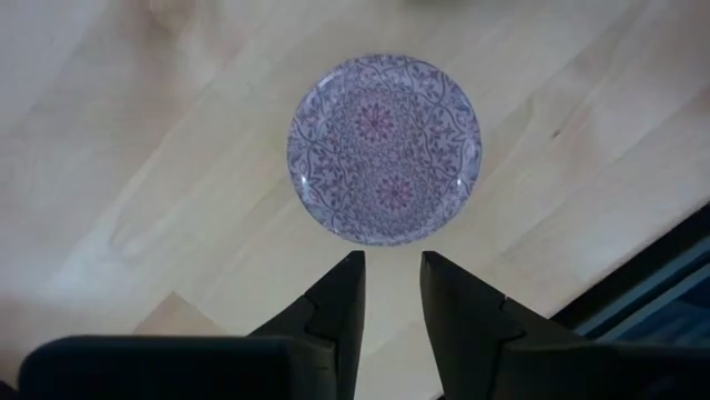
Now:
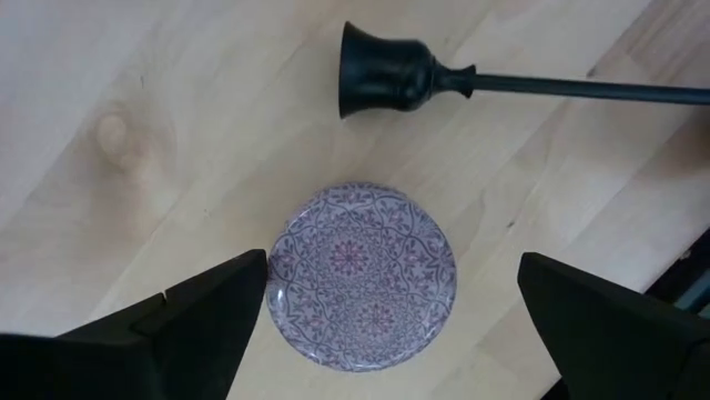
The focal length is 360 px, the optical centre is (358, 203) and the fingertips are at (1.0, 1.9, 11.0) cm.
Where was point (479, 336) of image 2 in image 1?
[504, 245]
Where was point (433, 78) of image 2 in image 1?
out of view
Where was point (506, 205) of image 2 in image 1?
[554, 111]
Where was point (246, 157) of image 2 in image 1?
[293, 30]
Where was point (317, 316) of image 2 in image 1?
[337, 181]
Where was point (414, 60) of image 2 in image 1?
out of view
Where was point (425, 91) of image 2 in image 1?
out of view
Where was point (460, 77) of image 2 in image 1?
out of view
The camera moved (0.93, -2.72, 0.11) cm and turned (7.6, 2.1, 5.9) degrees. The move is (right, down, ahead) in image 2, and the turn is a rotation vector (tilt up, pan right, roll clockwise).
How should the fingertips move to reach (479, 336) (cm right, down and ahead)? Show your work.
Match in image 1: (504, 245)
Lens distortion: small
With the camera's turn undone = (504, 245) rotated by (-7.6, -2.1, -5.9) degrees = (498, 279)
Shift in y = 279 - 336 = -57 px
Pixels from centre = 279 - 203 = 76 px
Depth = (focal length × move down - pixels from centre × move ahead) / shift = (360 × (-2.72) - 76 × 0.11) / (-57) = (-979.2 - 8.36) / (-57) = -987.56 / (-57) = 17.3 cm
Right of the camera = (x - centre x) × depth / focal length = (479 - 358) × 17.3 / 360 = 5.8 cm
Down from the camera = (y - centre y) × depth / focal length = (336 - 203) × 17.3 / 360 = 6.4 cm
Offset = (right, down, depth) - fingertips = (5.8, 6.4, 17.3) - (1.0, 1.9, 11.0) = (4.8, 4.5, 6.3) cm
Between the fingers? no
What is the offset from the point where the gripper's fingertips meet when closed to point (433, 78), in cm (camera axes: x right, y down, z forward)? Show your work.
Match in image 1: out of view, so can't triangulate
Depth by eye ≈ 12.2 cm
Right of the camera = (x - centre x) × depth / focal length = (433 - 358) × 12.2 / 360 = 2.5 cm
Down from the camera = (y - centre y) × depth / focal length = (78 - 203) × 12.2 / 360 = -4.2 cm
Offset = (right, down, depth) - fingertips = (2.5, -4.2, 12.2) - (1.0, 1.9, 11.0) = (1.5, -6.1, 1.2) cm
Between the fingers? no
